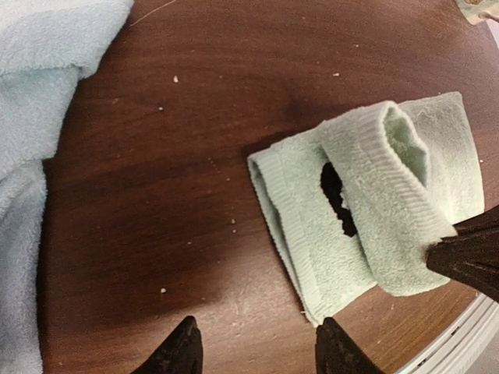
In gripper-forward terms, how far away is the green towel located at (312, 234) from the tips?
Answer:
I'd say 7.1 centimetres.
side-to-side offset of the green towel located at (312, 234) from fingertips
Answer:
About 3.3 centimetres to the right, I think.
